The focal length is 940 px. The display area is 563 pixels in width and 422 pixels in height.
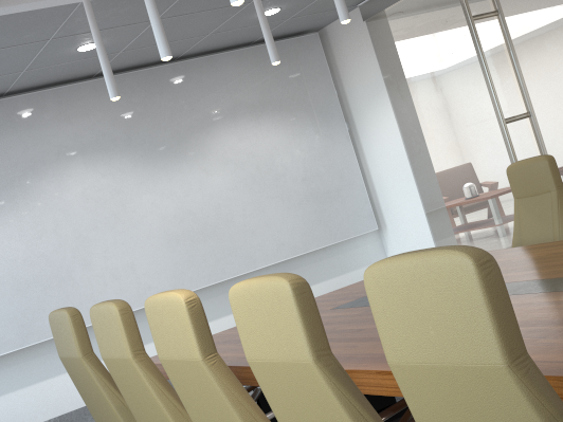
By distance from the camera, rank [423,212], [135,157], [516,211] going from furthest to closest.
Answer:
[423,212] > [135,157] > [516,211]

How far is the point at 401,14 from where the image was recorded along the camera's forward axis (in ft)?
33.0

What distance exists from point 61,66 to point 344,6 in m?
3.80

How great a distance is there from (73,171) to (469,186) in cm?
412

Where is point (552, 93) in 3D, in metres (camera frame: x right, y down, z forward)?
(2.45, -1.07, 8.61)

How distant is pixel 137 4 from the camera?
7.59 m

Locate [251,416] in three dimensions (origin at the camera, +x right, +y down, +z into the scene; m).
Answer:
(-0.11, 0.74, 3.41)

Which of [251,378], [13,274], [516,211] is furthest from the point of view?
[13,274]

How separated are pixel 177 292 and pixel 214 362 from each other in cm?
29

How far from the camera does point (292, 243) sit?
10.7m

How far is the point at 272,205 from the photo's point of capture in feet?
35.0

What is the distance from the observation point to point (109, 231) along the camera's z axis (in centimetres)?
972

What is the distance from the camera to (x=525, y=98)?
29.2 feet

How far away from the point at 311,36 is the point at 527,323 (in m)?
8.01

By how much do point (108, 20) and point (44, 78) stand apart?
1.82m

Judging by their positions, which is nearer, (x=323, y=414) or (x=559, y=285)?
(x=323, y=414)

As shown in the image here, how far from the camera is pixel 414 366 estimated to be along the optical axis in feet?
7.40

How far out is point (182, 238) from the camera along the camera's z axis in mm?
10095

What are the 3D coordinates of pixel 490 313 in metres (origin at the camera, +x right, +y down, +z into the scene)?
(0.43, 0.21, 1.98)

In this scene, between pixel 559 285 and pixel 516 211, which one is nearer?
pixel 559 285

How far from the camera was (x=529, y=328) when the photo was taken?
11.6ft

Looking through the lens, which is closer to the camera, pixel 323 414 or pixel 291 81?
pixel 323 414

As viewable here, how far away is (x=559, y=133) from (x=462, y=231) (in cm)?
185
